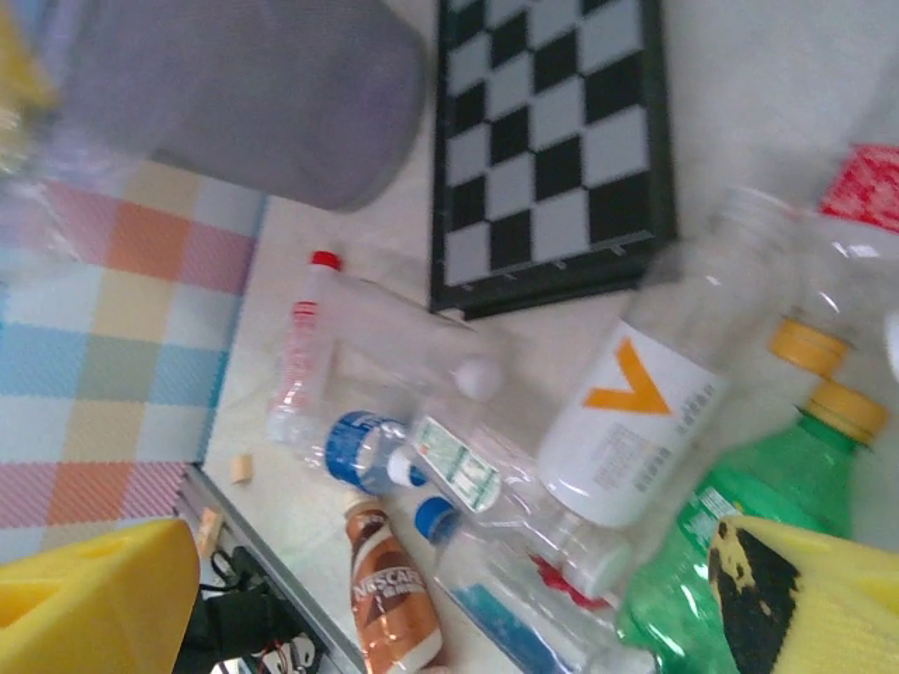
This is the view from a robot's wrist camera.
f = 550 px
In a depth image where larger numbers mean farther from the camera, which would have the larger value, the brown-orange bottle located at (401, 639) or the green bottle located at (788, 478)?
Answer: the brown-orange bottle
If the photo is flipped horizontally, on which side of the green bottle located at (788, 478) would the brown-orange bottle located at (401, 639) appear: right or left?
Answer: right
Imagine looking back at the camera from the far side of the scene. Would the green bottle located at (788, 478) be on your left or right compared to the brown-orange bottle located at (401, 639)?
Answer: left
